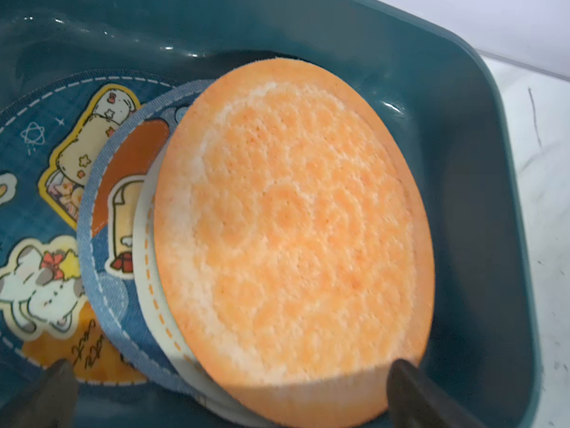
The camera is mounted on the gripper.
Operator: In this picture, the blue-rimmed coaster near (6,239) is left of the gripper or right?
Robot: Left.
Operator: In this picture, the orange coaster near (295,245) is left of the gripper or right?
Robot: Right.
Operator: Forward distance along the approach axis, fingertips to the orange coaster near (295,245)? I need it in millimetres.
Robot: 92 millimetres.
